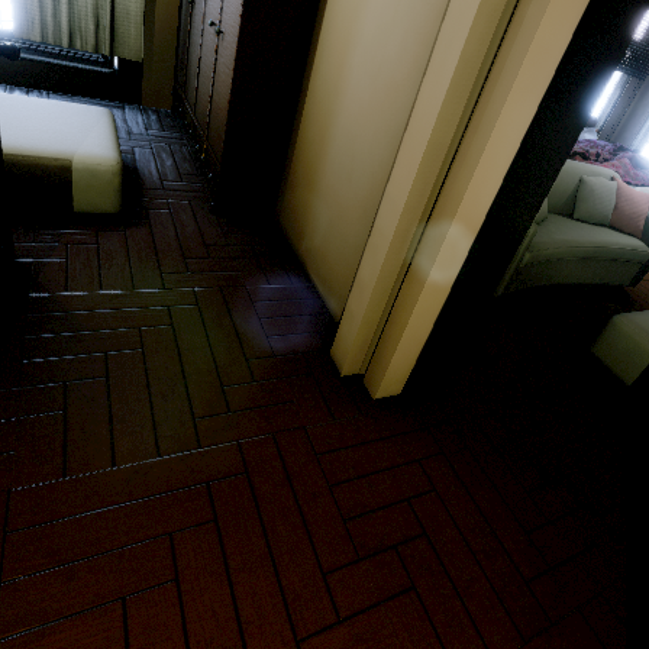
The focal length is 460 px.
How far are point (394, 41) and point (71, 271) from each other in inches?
76.0

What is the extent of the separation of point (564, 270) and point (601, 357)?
2.96ft

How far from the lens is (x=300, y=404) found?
7.06ft

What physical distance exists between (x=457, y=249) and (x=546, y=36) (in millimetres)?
778

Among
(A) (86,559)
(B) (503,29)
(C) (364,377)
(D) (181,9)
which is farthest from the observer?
(D) (181,9)

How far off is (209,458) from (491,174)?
148cm

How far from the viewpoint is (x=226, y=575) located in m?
1.58

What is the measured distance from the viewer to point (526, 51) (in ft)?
4.20

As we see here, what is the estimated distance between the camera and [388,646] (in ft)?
4.97

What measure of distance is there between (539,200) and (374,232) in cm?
73

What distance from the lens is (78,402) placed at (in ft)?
6.32

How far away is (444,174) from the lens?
5.59 feet

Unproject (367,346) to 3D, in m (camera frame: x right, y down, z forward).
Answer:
(0.22, 0.10, 2.27)

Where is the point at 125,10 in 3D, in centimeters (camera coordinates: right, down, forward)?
(-165, -264, 383)

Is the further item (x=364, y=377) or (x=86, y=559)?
(x=364, y=377)

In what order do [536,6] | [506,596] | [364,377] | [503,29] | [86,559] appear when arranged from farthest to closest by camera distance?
[364,377] > [506,596] > [86,559] > [503,29] > [536,6]

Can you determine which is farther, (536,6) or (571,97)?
(571,97)

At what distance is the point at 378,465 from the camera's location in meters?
2.00

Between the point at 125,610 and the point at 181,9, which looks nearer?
the point at 125,610

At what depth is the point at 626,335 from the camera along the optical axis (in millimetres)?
2731

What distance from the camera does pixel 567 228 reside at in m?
3.49

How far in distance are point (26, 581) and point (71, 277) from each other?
1.42m

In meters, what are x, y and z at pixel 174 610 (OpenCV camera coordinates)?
(-0.42, 0.81, 1.48)
